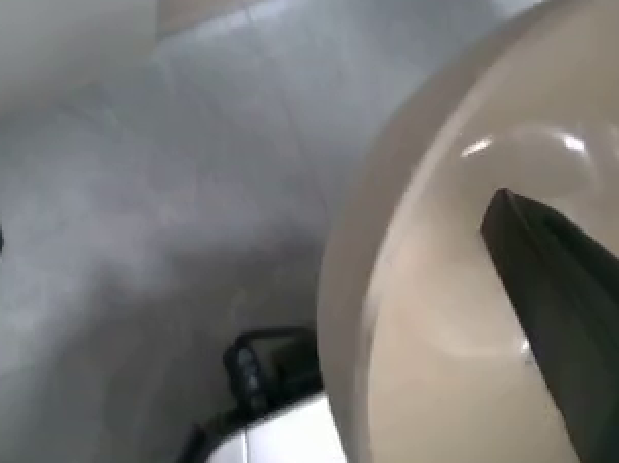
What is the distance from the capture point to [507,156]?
0.181m

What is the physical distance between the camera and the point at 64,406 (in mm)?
647

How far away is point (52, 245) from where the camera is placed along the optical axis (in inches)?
25.66

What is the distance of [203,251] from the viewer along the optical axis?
69.0 centimetres

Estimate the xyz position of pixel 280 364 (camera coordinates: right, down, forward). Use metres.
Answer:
(-0.022, 0.098, 0.493)

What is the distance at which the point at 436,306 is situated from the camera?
0.184m

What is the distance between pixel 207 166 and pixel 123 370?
23.1 cm

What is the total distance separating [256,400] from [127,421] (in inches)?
9.82

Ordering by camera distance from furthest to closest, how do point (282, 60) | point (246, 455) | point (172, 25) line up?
point (282, 60)
point (172, 25)
point (246, 455)

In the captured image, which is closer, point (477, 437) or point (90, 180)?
point (477, 437)

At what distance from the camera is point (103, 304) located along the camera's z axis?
2.171ft

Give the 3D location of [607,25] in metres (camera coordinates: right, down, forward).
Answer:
(0.063, -0.044, 0.155)

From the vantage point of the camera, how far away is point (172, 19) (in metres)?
0.566

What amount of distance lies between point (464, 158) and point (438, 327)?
45 millimetres

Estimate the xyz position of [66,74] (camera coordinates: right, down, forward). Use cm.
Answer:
(-20.2, -13.2, 53.0)

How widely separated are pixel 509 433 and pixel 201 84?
58.5 centimetres

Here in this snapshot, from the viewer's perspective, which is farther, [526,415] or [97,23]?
[97,23]

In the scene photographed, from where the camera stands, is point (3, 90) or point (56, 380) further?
point (56, 380)

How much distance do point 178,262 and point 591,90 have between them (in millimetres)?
552

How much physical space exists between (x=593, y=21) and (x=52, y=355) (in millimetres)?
614

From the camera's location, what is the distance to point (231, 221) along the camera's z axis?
0.699 meters

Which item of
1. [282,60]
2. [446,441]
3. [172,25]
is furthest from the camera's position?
[282,60]

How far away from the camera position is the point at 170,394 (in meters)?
0.674
